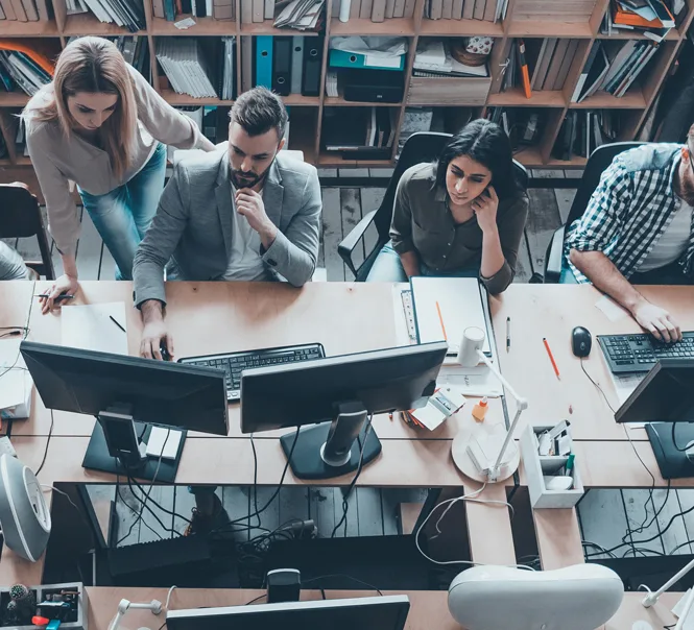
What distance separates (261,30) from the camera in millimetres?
3221

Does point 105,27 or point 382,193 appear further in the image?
point 382,193

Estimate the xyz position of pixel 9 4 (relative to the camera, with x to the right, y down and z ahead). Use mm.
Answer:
(-1320, -1216, 3076)

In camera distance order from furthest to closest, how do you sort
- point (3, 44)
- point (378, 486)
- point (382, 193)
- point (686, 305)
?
point (382, 193) → point (3, 44) → point (686, 305) → point (378, 486)

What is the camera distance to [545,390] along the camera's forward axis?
2.27 metres

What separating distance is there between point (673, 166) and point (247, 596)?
1.80 m

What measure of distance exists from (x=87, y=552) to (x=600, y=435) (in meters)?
1.57

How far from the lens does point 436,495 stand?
2240mm

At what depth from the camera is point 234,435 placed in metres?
2.13

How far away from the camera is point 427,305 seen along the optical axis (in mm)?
2393

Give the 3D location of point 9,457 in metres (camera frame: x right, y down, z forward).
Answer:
(-0.76, 0.32, 1.78)

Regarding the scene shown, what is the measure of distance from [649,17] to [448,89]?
88 cm

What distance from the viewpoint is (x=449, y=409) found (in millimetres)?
2184

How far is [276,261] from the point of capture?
2.33 m

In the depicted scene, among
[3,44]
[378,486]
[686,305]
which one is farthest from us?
[3,44]

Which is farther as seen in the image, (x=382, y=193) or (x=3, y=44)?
(x=382, y=193)

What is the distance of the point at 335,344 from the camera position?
232 cm

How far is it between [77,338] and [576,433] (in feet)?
4.72

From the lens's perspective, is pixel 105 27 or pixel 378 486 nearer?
pixel 378 486

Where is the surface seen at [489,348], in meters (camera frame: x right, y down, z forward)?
(0.42, 0.10, 2.31)

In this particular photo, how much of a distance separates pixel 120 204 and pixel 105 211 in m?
0.06

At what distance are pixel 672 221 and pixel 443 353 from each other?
1.16 meters

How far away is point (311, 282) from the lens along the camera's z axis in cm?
248
